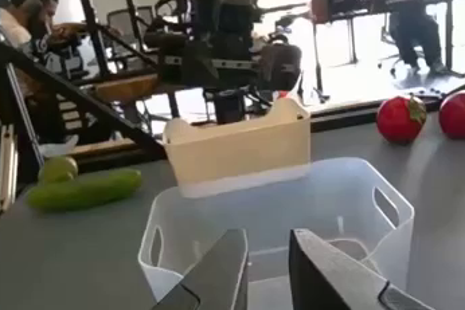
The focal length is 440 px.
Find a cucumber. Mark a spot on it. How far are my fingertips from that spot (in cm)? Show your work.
Where the fingertips would meet: at (278, 256), depth ≈ 10.9 cm
Cucumber: at (81, 193), depth ≈ 60.6 cm
Forward = object depth − fingertip depth = 60.6 − 10.9 = 49.7 cm
Right of the fingertips ≈ -22.6 cm
Down from the fingertips ≈ -0.3 cm
Total distance = √(forward² + right² + down²) = √(49.7² + (-22.6)² + (-0.3)²) = 54.6 cm
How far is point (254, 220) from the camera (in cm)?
41.7
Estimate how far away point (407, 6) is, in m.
3.26
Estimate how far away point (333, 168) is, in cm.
40.3
